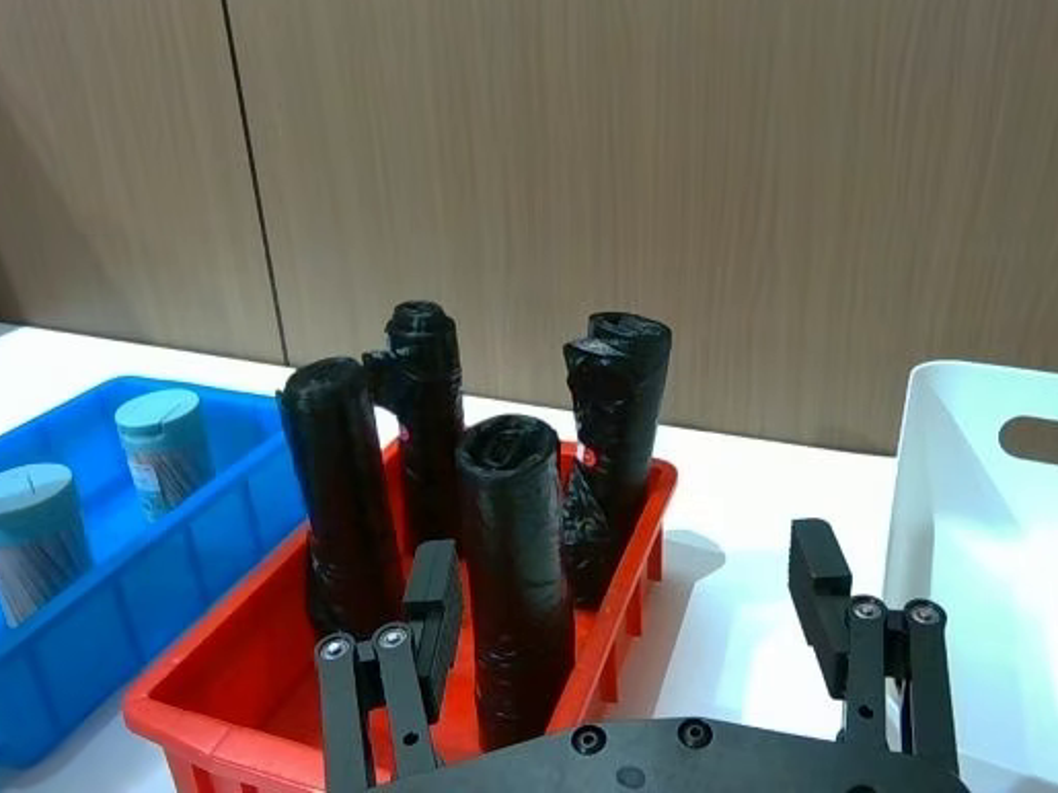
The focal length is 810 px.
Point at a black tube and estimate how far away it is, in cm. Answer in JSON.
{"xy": [356, 586], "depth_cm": 39.5}
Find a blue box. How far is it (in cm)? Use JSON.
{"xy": [27, 681], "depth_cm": 35.7}
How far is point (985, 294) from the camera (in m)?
0.551
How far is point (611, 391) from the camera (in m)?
0.423
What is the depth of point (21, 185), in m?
0.783
